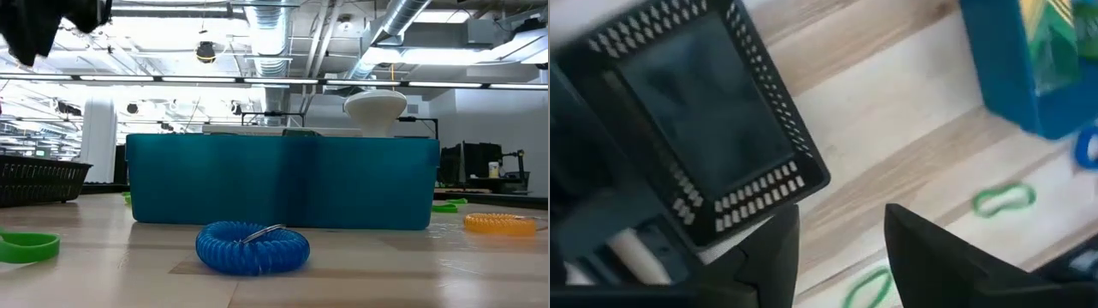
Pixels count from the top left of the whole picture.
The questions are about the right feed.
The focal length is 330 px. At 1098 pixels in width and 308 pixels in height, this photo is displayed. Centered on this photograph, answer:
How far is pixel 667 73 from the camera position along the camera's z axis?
240 millimetres

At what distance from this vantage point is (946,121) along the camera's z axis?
0.308m

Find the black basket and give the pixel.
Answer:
(709, 127)

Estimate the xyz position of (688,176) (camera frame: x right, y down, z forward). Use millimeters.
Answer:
(-110, 18, 261)

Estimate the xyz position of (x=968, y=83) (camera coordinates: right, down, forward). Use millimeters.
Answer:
(132, -65, 301)

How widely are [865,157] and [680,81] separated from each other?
168mm

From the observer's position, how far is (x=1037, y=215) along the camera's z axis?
37.2 cm

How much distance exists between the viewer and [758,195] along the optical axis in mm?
251

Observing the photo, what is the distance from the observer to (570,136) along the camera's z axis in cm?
21.2

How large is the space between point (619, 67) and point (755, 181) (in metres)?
0.131

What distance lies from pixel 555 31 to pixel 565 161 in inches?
3.86

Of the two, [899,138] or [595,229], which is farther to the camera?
[899,138]

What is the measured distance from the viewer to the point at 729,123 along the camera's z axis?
26.1 cm

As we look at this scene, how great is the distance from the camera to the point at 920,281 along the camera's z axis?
0.078 meters

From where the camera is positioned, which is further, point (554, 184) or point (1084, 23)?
point (1084, 23)

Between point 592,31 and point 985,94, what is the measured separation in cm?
30.6

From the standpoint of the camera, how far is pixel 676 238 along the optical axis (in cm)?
26.2

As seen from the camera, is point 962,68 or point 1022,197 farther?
point 1022,197
